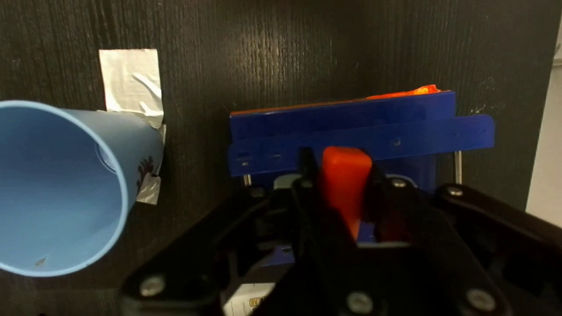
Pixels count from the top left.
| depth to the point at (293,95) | 30.1 cm |
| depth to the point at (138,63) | 29.1 cm |
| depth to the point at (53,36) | 28.5 cm |
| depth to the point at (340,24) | 29.3 cm |
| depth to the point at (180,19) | 28.6 cm |
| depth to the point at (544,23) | 30.1 cm |
